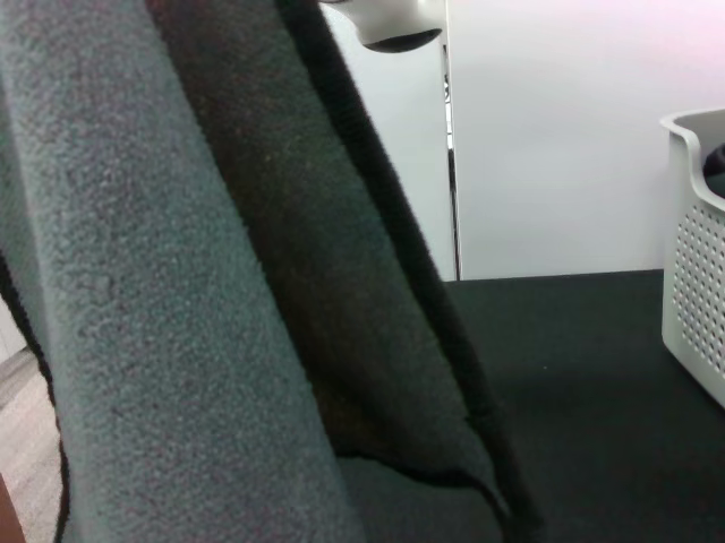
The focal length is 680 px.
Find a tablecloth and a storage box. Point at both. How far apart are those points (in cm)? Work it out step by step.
Tablecloth: at (565, 341), depth: about 59.2 cm
Storage box: at (692, 249), depth: about 49.3 cm
Gap in the image plane: about 9.7 cm
Depth gap = 59.2 - 49.3 = 9.9 cm
Distance = sqrt(gap in the image plane^2 + depth gap^2) = sqrt(9.7^2 + 9.9^2) = 13.9 cm
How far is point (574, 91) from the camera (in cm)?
64.6
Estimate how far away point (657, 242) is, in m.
0.70
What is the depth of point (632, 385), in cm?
52.6
